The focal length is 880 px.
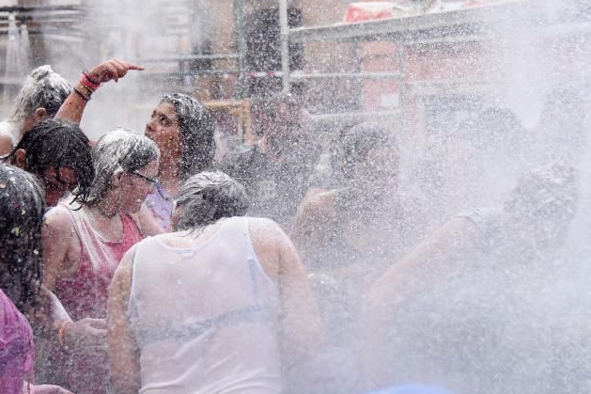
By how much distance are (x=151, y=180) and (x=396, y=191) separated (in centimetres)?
96

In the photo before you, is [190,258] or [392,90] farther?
[392,90]

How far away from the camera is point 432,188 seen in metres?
4.28

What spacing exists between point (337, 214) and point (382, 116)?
10.5 ft

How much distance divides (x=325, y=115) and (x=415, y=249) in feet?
11.6

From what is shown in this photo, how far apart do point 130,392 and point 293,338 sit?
1.61ft

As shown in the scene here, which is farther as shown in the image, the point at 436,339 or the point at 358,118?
the point at 358,118

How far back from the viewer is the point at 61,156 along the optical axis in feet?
9.52

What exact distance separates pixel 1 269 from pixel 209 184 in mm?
616

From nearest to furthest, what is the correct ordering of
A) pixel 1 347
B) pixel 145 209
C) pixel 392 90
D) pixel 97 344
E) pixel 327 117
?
1. pixel 1 347
2. pixel 97 344
3. pixel 145 209
4. pixel 327 117
5. pixel 392 90

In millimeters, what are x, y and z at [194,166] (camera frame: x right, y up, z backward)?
(-417, 123, -3618)

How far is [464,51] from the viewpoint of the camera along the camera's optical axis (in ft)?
26.5

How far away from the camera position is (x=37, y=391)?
2.61m

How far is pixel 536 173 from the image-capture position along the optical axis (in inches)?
115

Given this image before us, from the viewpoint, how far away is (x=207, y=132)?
3.63m

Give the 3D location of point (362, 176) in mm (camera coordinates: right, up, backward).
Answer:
(258, 80, -3398)

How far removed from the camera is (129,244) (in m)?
3.02

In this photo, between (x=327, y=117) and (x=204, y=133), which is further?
(x=327, y=117)

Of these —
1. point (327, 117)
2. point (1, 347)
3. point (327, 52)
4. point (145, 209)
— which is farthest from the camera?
point (327, 52)

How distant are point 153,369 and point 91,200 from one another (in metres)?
0.85

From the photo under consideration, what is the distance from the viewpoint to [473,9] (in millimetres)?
4652

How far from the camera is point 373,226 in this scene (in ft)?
10.9

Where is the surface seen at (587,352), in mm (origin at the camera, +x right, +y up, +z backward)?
(942, -499, -2804)
